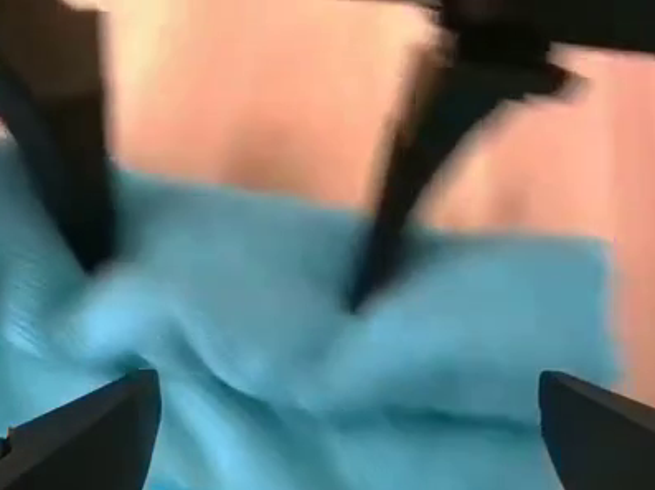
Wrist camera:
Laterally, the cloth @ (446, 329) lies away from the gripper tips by 2.6 cm to the right.
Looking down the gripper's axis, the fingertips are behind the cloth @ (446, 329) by 2.7 cm.
